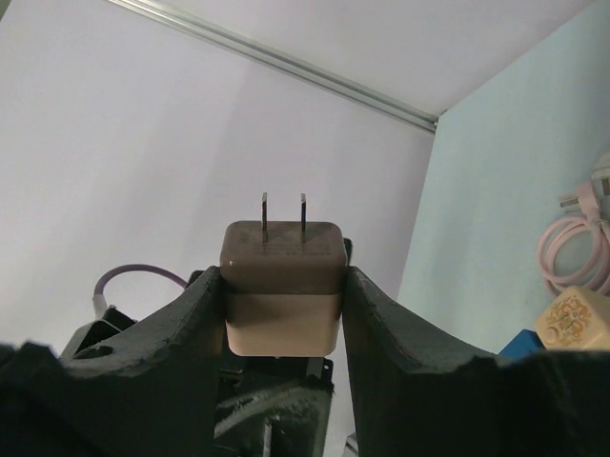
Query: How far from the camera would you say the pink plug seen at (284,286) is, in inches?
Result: The pink plug seen at (284,286) sits about 5.2 in away.
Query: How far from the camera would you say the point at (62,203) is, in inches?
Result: The point at (62,203) sits about 30.6 in away.
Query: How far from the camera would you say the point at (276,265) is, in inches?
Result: The point at (276,265) sits about 5.1 in away.
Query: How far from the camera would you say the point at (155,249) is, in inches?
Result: The point at (155,249) sits about 31.7 in away.
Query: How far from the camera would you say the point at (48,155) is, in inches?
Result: The point at (48,155) sits about 31.0 in away.
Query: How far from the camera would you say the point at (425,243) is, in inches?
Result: The point at (425,243) sits about 32.1 in away.
